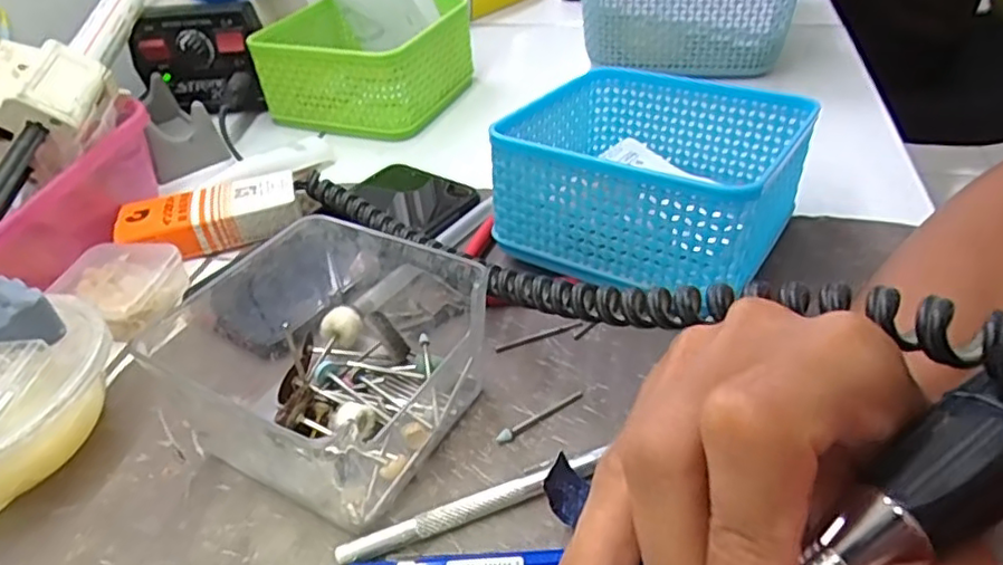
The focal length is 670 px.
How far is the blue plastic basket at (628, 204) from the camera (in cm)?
34.6
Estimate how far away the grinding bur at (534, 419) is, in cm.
27.3
